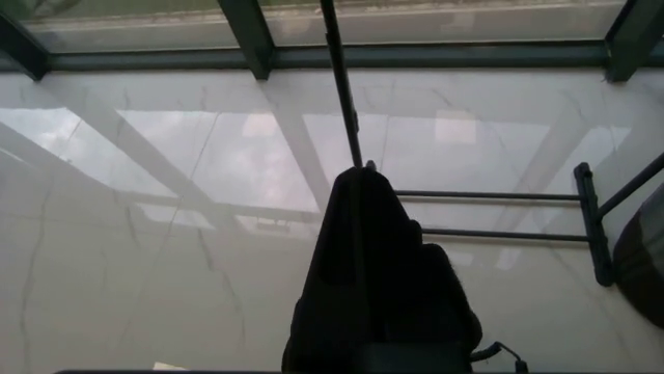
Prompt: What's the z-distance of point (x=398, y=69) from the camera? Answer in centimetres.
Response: It's roughly 141.8 centimetres from the lens.

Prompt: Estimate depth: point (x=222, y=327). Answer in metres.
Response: Close to 1.060 metres.

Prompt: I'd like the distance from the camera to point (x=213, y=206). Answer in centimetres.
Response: 127.1 centimetres.

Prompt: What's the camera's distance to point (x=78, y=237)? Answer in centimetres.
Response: 130.4 centimetres.

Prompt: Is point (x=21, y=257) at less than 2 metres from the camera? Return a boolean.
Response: true

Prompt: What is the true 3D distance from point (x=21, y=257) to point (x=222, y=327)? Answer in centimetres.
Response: Best guess: 92.1 centimetres.

